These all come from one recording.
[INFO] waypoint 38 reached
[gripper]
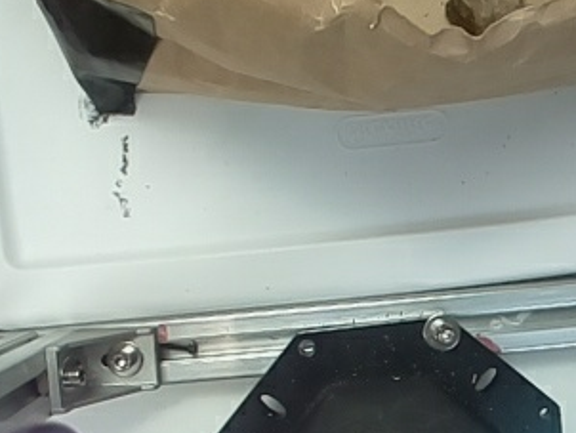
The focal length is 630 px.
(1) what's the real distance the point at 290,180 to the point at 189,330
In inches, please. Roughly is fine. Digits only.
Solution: 3
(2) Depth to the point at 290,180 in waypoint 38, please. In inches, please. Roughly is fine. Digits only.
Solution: 11
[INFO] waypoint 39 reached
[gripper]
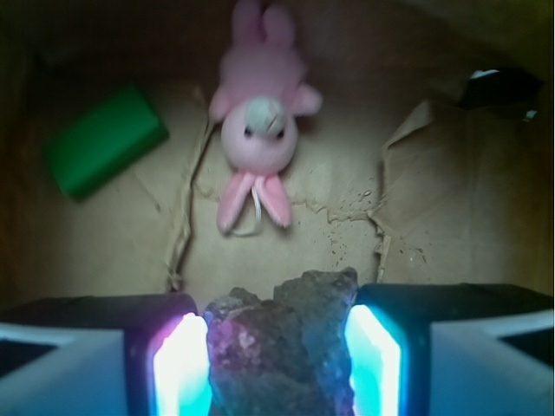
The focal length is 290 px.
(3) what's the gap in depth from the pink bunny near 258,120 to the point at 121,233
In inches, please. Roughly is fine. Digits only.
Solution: 1
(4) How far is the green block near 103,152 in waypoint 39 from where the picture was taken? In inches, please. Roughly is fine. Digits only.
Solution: 6
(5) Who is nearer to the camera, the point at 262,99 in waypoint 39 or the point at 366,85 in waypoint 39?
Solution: point at 262,99 in waypoint 39
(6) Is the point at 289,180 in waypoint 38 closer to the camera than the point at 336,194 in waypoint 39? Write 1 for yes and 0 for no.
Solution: 0
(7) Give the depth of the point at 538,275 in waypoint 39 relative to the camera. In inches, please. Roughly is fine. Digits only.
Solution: 5
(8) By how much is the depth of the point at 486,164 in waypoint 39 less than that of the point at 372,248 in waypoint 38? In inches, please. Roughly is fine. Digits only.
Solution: 5
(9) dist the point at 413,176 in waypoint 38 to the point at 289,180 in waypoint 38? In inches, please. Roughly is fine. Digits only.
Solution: 2
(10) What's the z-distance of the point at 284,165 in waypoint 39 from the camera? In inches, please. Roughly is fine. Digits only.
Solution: 6
